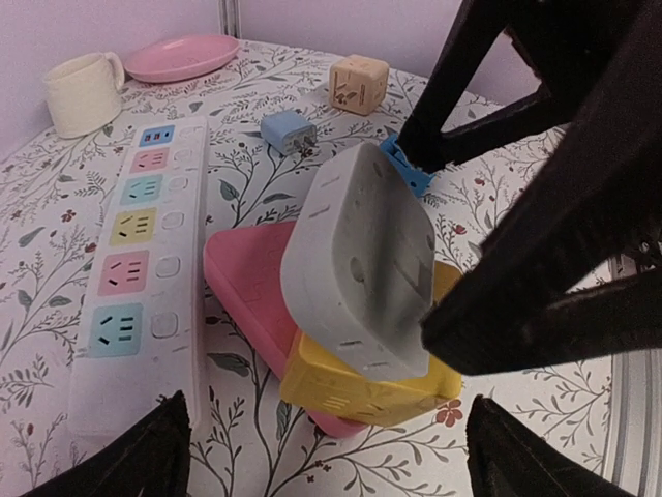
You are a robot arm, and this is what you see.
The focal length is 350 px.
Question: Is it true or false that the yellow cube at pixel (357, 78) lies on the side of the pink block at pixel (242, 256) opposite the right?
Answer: false

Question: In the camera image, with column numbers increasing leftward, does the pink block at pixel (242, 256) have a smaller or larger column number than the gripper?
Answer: larger

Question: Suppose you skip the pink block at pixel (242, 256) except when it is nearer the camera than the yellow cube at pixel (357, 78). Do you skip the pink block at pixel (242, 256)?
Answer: no

